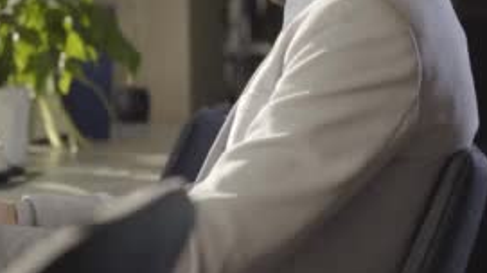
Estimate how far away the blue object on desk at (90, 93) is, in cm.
311.7
